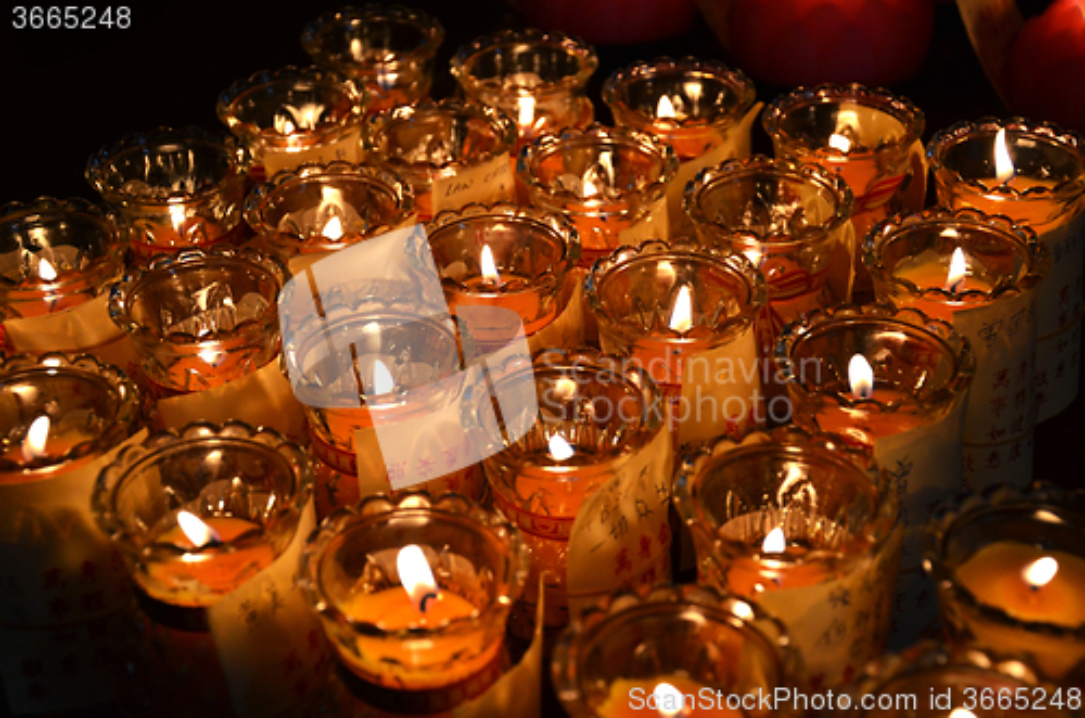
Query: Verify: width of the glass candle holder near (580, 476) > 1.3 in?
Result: Yes.
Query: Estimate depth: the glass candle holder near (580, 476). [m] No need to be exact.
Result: 0.51 m.
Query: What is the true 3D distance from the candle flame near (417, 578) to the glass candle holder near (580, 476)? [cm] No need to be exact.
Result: 6 cm.
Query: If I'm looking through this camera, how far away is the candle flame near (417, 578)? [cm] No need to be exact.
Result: 49 cm.
